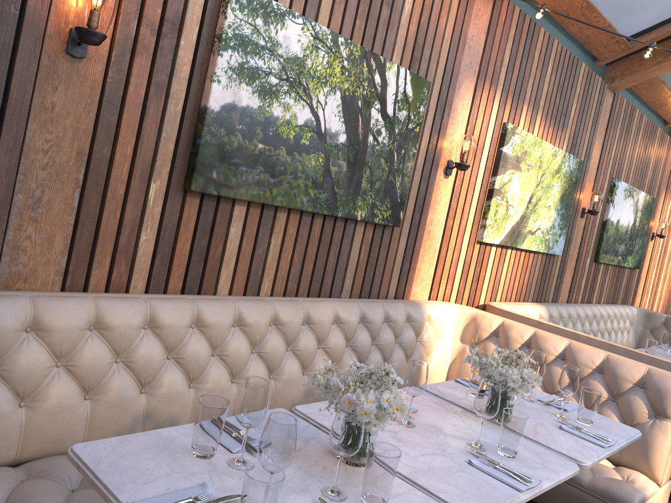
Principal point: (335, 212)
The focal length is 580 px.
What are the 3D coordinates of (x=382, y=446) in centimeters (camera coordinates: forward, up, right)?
(161, -65, 13)

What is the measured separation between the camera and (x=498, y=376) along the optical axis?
239cm

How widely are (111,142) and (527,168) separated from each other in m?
3.71

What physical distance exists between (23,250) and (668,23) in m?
5.82

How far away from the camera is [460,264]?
15.3 ft

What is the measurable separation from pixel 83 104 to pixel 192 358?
3.91 feet

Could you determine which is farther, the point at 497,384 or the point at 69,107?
the point at 69,107

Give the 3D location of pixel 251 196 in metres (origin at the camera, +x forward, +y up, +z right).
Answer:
(2.95, 0.08, -0.43)

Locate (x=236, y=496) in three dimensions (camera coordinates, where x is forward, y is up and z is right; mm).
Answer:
(1446, -708, -246)

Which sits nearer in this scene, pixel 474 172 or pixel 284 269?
pixel 284 269

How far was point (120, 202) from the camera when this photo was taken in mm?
2529

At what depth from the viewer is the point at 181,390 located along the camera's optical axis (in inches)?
101

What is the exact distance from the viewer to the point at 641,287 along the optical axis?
8348 millimetres

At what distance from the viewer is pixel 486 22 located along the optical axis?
4.34 meters

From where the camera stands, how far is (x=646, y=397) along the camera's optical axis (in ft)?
11.1

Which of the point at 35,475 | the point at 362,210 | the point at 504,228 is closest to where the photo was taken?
the point at 35,475

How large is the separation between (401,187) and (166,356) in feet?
6.24

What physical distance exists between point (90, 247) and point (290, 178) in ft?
3.56

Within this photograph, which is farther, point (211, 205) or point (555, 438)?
point (211, 205)

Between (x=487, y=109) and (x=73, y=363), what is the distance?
3.46 m

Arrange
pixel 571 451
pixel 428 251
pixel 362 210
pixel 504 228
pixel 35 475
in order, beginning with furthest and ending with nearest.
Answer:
pixel 504 228 > pixel 428 251 > pixel 362 210 > pixel 571 451 > pixel 35 475

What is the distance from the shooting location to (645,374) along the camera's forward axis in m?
3.46

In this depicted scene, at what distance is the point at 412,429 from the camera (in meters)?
2.17
